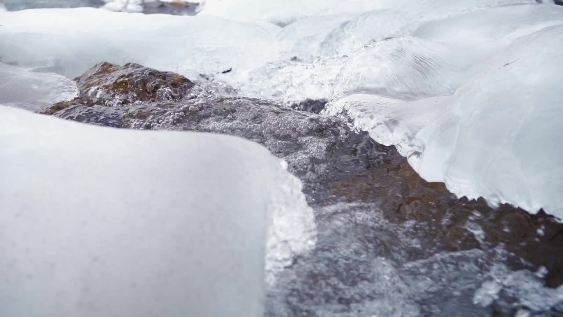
hey which is further back, the rock near (129, 84) or point (283, 258)
(a) point (283, 258)
(b) the rock near (129, 84)
b
which of point (509, 199) and point (69, 64) does the camera see from farther away
(a) point (509, 199)
(b) point (69, 64)
b
How far is the rock near (129, 84) to point (69, 64)?
(a) 74.1 cm
(b) 109.4 cm
(c) 50.2 cm
(d) 34.0 cm
c
Distance, point (8, 270) to point (509, 199)?
(a) 18.6 cm
(b) 39.3 cm
(c) 175.4 cm
(d) 83.0 cm
d
What distance is point (8, 270) from the camera at?
(a) 308.2 cm
(b) 152.1 cm
(c) 624.7 cm
(d) 75.0 cm
d
